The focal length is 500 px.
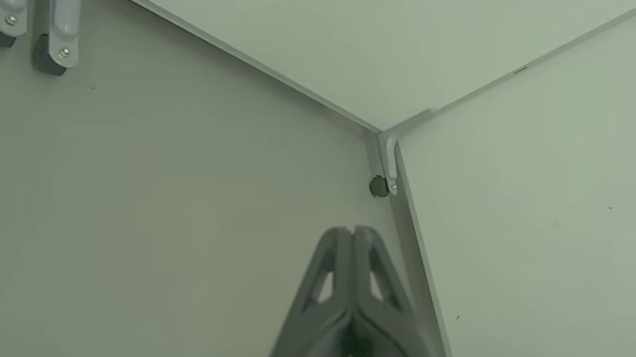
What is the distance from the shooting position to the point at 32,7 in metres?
0.74

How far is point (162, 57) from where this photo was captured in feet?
2.76

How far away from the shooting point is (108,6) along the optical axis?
0.82 meters

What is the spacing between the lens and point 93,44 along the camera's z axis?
800 mm
